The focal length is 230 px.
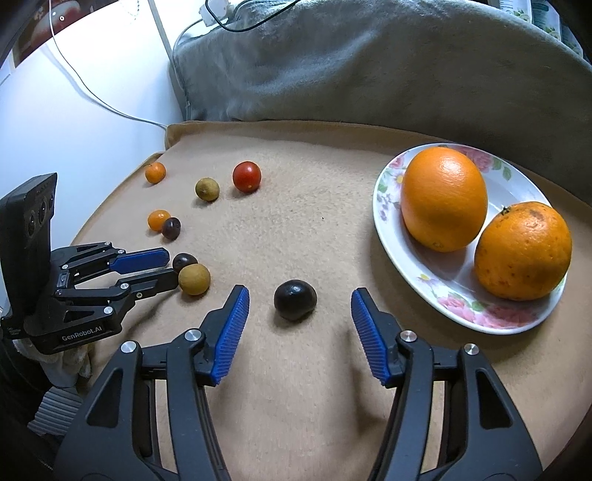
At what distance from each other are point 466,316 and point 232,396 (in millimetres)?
144

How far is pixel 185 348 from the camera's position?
66mm

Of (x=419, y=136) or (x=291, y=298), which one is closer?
(x=291, y=298)

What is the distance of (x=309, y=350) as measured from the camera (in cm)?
12.6

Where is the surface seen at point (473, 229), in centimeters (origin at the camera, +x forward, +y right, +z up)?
(10.6, 10.5, 0.3)

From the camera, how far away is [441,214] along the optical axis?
112 millimetres

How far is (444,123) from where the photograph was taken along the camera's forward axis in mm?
181

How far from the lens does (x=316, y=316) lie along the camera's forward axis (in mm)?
140

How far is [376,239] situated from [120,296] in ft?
0.637

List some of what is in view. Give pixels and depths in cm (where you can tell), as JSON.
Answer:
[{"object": "dark round fruit", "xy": [296, 298], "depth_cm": 13.2}, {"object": "floral plate", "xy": [383, 201], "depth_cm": 15.5}, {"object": "plum", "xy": [184, 261], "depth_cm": 17.3}, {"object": "white wall", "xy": [74, 110]}]

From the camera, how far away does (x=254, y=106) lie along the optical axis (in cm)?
29.1

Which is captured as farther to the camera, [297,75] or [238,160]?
[238,160]

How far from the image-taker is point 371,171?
0.213 metres

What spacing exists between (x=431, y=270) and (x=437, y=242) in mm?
19

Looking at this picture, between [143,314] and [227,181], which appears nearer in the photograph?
[143,314]

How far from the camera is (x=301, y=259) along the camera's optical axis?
0.171m

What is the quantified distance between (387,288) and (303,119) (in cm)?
24.1

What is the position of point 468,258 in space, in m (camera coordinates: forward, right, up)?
(0.133, 0.126, -0.018)
